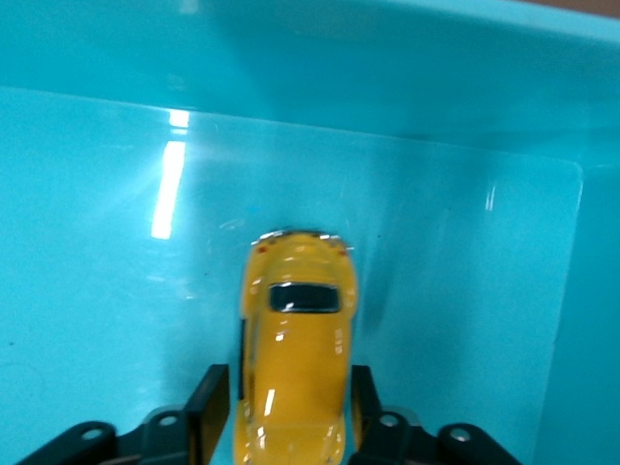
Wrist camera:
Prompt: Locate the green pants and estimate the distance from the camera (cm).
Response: I can't spot any green pants.

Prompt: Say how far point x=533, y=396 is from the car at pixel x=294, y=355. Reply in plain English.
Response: In the real scene, point x=533, y=396 and the car at pixel x=294, y=355 are separated by 14.1 centimetres, point to point.

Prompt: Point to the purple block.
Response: I can't tell, because I don't see any purple block.

